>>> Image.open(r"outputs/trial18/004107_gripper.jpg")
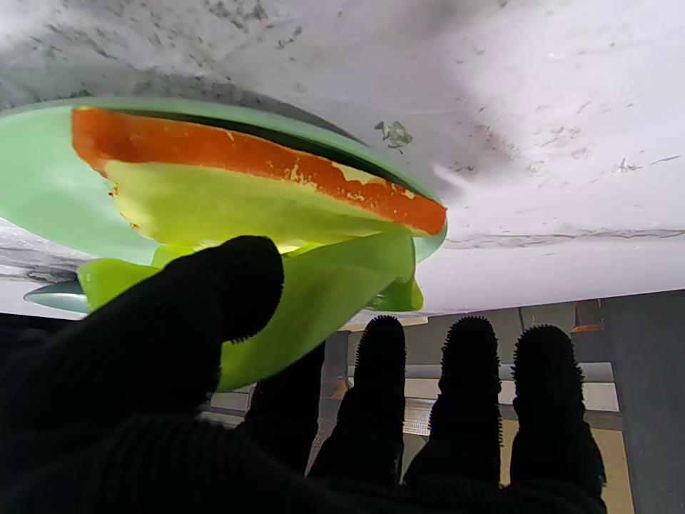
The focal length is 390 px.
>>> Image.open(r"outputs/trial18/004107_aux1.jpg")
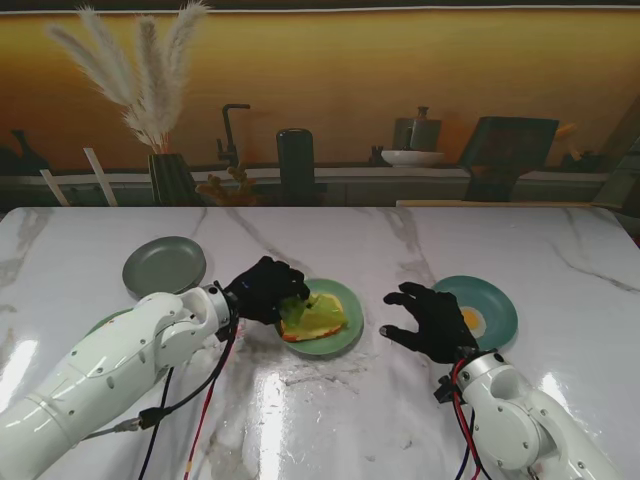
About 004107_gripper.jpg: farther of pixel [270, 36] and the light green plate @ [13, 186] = light green plate @ [13, 186]
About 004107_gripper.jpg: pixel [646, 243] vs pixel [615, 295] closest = pixel [646, 243]
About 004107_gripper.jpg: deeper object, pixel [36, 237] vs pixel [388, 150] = pixel [36, 237]
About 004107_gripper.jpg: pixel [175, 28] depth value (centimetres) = 9.5
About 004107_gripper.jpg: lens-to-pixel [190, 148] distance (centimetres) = 9.6
